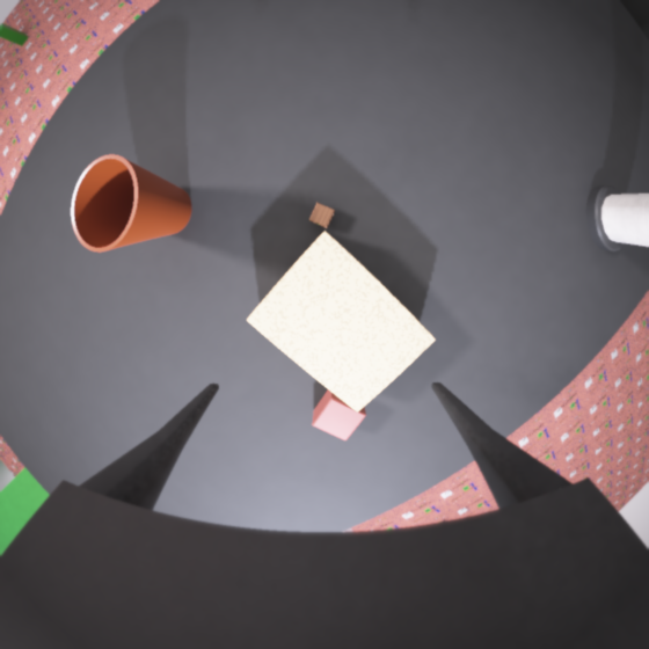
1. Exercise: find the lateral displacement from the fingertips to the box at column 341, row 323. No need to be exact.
Right by 14 millimeters.
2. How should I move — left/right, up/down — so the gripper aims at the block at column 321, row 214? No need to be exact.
Left by 3 millimeters, up by 93 millimeters.
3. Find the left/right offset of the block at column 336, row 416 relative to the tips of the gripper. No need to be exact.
Right by 12 millimeters.
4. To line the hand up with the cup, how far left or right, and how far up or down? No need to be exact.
Left by 195 millimeters, up by 120 millimeters.
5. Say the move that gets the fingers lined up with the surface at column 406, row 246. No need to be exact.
Right by 81 millimeters, up by 66 millimeters.
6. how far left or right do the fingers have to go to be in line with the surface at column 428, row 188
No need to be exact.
Right by 104 millimeters.
